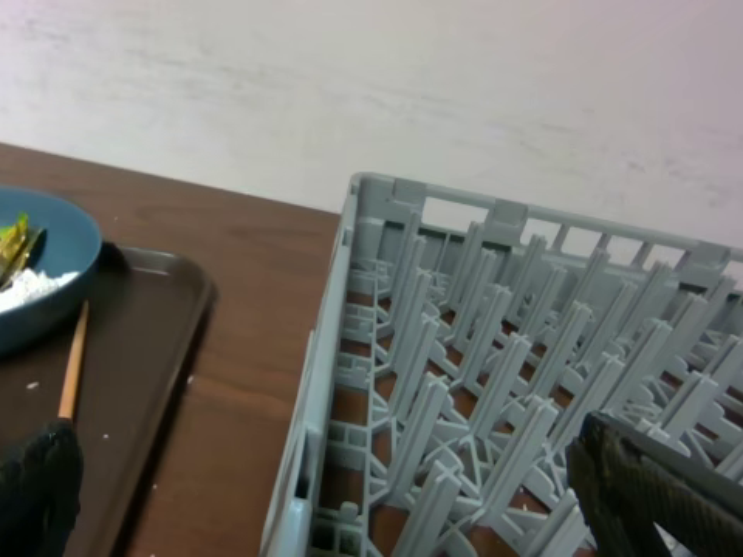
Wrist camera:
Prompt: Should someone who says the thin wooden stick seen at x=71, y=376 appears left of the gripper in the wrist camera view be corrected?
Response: no

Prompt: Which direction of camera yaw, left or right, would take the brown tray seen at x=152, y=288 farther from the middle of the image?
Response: right

